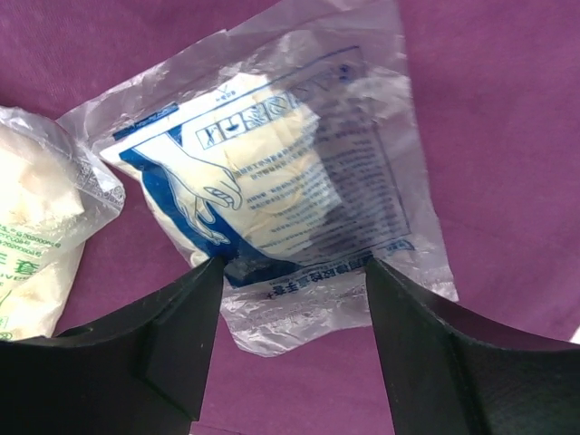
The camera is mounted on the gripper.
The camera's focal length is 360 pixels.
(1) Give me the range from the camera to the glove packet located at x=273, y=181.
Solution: About 12 cm
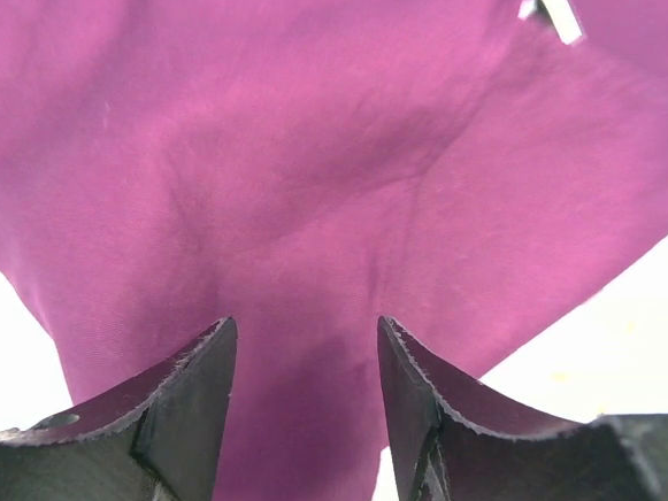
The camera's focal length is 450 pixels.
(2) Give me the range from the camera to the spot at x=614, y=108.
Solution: About 27 cm
